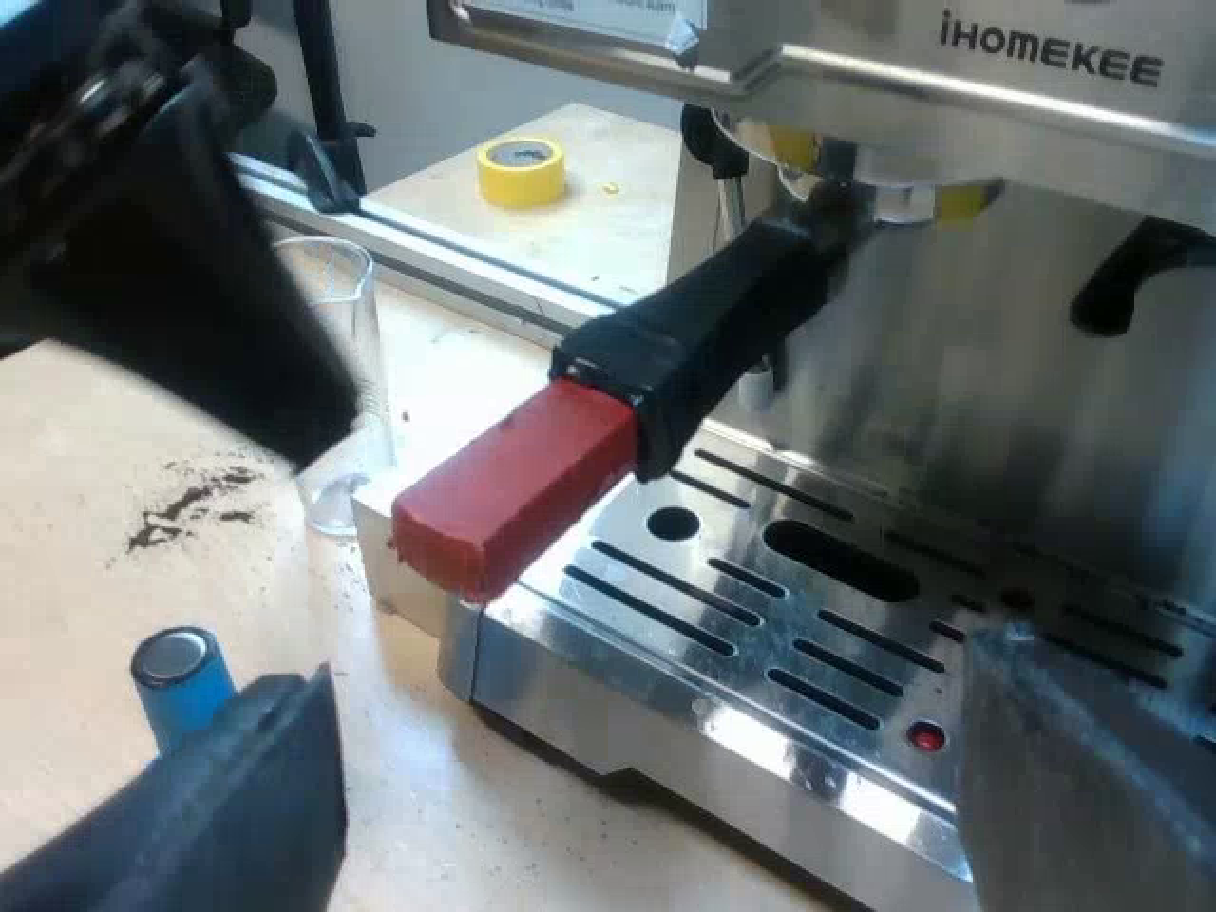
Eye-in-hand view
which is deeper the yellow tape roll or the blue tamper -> the yellow tape roll
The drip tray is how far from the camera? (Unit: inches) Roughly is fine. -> 14 in
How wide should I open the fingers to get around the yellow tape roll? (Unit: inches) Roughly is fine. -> 2 in
